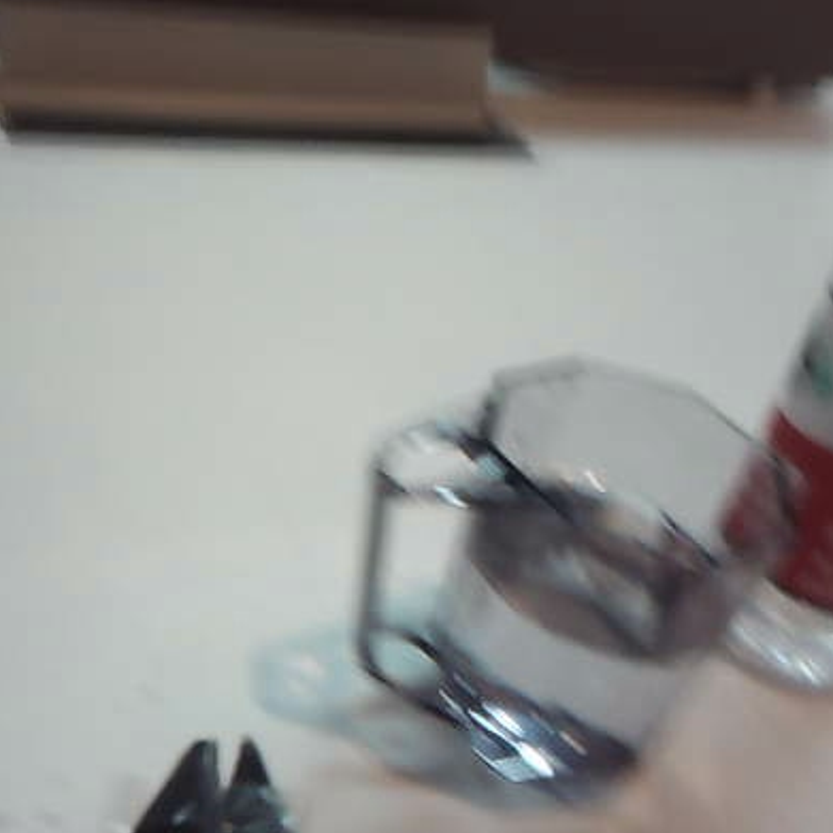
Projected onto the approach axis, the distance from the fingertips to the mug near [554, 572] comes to 11.9 centimeters.
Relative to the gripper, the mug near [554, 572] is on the right.
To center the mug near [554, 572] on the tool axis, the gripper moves 6.5 centimeters right and 7.2 centimeters down.
